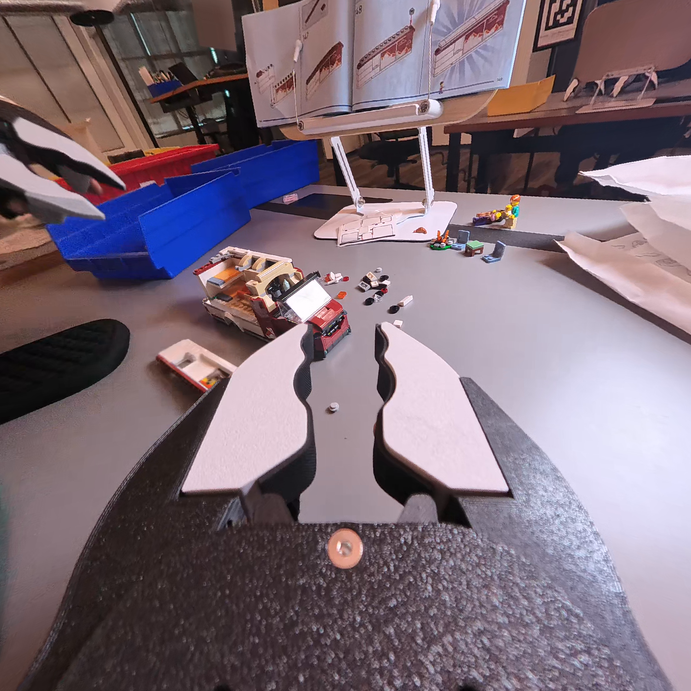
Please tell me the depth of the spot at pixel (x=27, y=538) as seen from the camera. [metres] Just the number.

0.195

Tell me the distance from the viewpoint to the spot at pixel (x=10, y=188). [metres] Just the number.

0.261

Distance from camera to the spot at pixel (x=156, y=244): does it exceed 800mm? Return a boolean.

False

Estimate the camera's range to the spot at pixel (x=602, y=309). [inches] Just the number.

10.5

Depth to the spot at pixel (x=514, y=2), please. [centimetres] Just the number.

27.7

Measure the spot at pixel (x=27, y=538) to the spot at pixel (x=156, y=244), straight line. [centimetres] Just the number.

38.6

